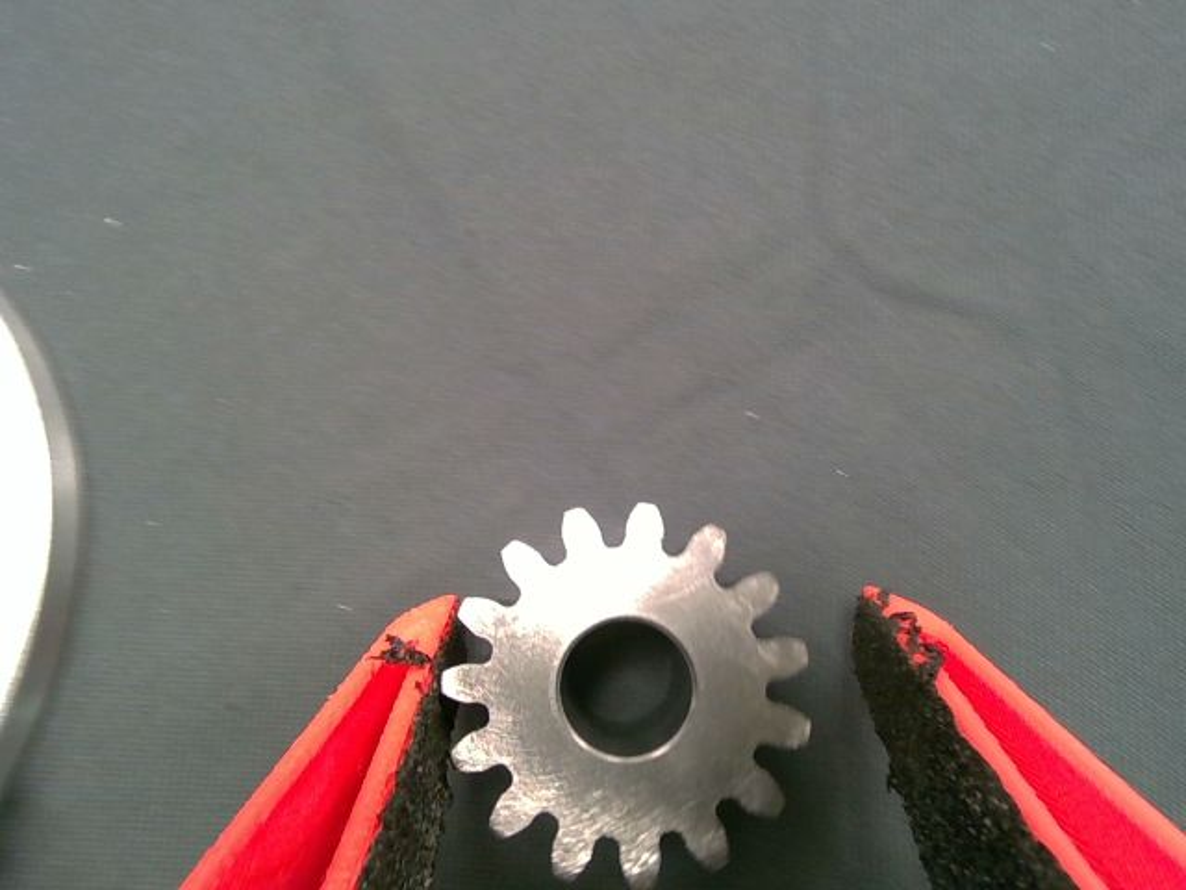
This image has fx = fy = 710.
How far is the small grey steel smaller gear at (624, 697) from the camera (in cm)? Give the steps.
True size ≈ 3.3 cm
Edge pixels: (462, 702), (766, 693)
Size in the image = sqrt((766 - 462)^2 + (702 - 693)^2) = 304 px
Distance = focal length * true size / size in the image = 710 * 3.3 / 304 = 7.7 cm
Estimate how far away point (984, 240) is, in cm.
11.4
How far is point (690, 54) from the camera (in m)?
0.120
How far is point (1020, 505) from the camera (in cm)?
10.5
